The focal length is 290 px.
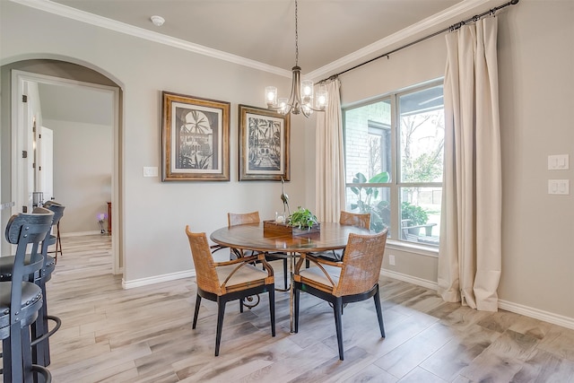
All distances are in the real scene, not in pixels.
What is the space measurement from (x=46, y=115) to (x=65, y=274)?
4.10 metres

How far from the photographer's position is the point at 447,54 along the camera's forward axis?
9.17ft

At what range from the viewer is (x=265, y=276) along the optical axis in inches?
81.9

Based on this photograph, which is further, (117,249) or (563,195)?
(117,249)

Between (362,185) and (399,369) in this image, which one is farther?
(362,185)

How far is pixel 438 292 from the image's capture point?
2.87 meters

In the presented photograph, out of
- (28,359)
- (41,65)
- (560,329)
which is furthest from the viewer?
(41,65)

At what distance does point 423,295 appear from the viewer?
9.37ft

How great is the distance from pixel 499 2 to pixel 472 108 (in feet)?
2.91

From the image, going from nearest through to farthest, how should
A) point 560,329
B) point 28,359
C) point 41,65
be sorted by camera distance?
point 28,359 → point 560,329 → point 41,65

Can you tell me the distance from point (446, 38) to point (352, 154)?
168 centimetres

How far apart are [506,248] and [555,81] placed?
4.53 feet

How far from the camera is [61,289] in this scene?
306 cm

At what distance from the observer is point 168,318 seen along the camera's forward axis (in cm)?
239

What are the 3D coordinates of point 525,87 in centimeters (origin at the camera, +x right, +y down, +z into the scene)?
(196, -86, 238)

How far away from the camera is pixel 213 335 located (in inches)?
83.9

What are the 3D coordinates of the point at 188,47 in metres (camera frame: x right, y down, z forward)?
(-1.16, -1.69, 3.41)

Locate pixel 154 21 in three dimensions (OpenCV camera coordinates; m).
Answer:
(-1.32, -1.69, 2.88)

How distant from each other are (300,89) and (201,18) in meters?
1.27

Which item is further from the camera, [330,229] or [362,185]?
[362,185]

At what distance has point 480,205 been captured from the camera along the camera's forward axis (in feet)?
8.22

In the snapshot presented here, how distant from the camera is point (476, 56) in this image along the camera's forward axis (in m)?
2.52

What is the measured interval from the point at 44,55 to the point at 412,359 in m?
3.93
